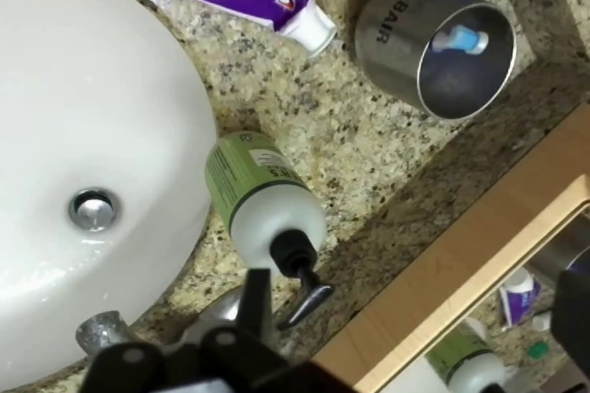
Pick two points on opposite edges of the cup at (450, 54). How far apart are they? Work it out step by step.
Actual size ≈ 11.9 cm
Edges: (360, 11), (509, 82)
Size in pixels = √((509 - 360)² + (82 - 11)²) = 165 px
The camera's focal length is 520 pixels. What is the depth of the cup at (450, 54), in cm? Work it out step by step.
Distance = focal length · actual size / size in pixels = 520 · 11.9 / 165 = 37.5 cm
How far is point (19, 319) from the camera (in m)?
0.51
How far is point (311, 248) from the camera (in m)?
0.33
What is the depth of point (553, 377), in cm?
92.5
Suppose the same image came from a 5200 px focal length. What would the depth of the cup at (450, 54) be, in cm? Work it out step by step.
Distance = focal length · actual size / size in pixels = 5200 · 11.9 / 165 = 375.0 cm
